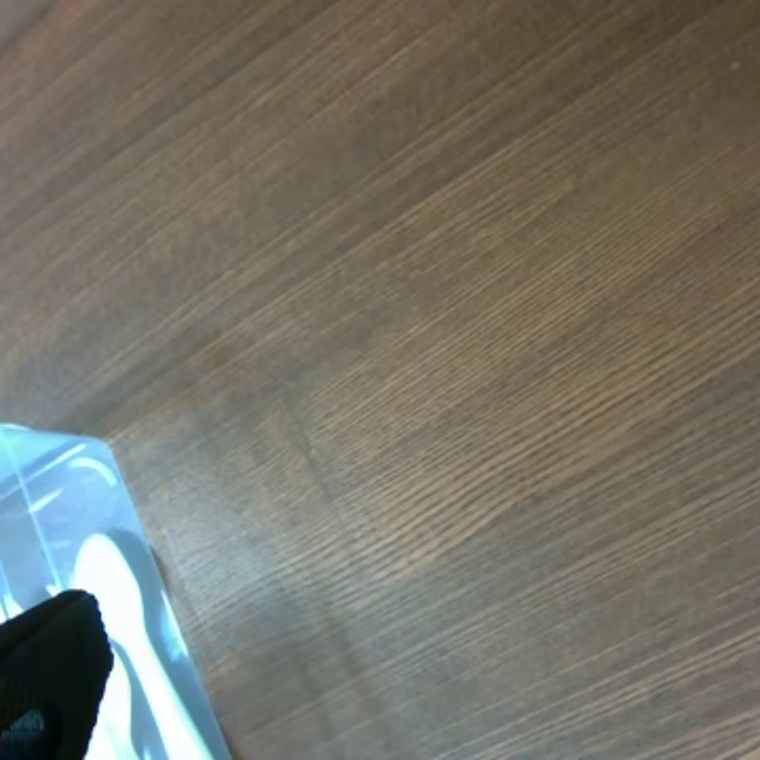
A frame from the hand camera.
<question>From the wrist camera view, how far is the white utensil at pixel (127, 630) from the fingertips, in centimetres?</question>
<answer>approx. 28.3 cm</answer>
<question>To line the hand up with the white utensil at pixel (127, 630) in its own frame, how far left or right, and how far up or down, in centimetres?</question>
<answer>14.7 cm left, 17.1 cm down</answer>
